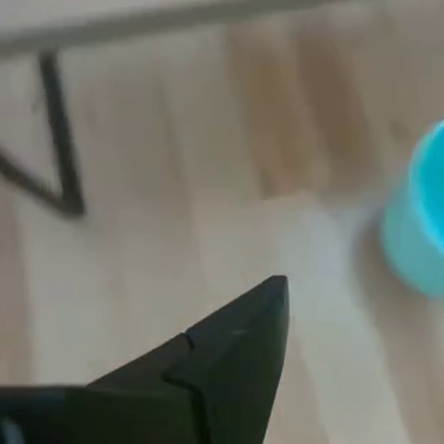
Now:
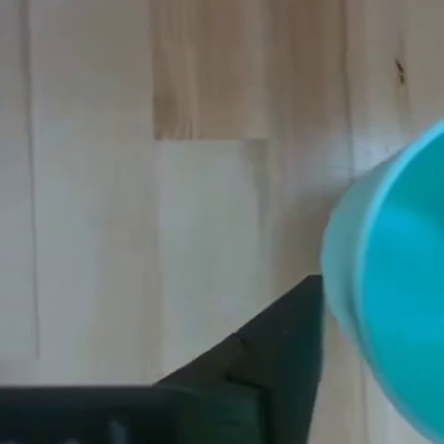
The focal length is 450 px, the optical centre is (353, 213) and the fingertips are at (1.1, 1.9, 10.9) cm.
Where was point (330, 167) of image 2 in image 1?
[369, 202]
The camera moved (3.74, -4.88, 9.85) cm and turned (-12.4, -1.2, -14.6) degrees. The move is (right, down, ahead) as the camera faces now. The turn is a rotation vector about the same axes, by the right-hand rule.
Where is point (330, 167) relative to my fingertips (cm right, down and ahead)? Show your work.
Same point in image 1: (369, 202)
Lens distortion: small
With the camera's turn undone = (369, 202) rotated by (12.4, 1.2, 14.6) degrees = (394, 109)
Shift in x = 394 - 330 = 64 px
Pixels from centre = 394 - 353 = 41 px
Depth = (focal length * move right - pixels from centre * move ahead) / shift = (450 * 3.74 - 41 * 9.85) / 64 = (1683 - 403.85) / 64 = 1279.15 / 64 = 20.0 cm
Right of the camera = (x - centre x) * depth / focal length = (330 - 353) * 20.0 / 450 = -1.0 cm
Down from the camera = (y - centre y) * depth / focal length = (167 - 213) * 20.0 / 450 = -2.0 cm
Offset = (right, down, depth) - fingertips = (-1.0, -2.0, 20.0) - (1.1, 1.9, 10.9) = (-2.1, -3.9, 9.1) cm
Would closing now pinch that exact spot? no
